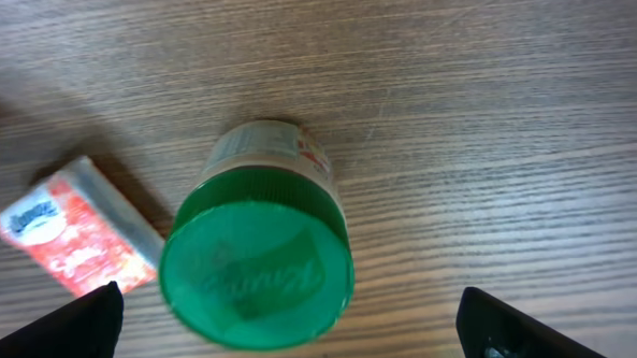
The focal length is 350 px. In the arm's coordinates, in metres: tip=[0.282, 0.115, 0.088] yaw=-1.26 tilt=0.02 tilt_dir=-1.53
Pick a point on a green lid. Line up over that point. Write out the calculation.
Green lid: pixel (256, 267)
Where the gripper would land: (288, 260)
Error right in the image ≈ -0.010 m
Error up in the image ≈ -0.003 m
Image right, in the arm's axes = (cos(yaw), sin(yaw)) = (cos(-1.26), sin(-1.26)) = (0.306, -0.952)
Image up, in the arm's axes = (-sin(yaw), cos(yaw)) = (0.952, 0.306)
Move = error right × image right + error up × image up = -0.010 × (0.306, -0.952) + (-0.003) × (0.952, 0.306) = (-0.006, 0.009) m
Goal = tip + move = (0.282, 0.115) + (-0.006, 0.009) = (0.276, 0.124) m
Length of the move = √((-0.006)² + 0.009²) = 0.011 m
Lined up already (within 0.02 m)? 0.011 < 0.02, so yes
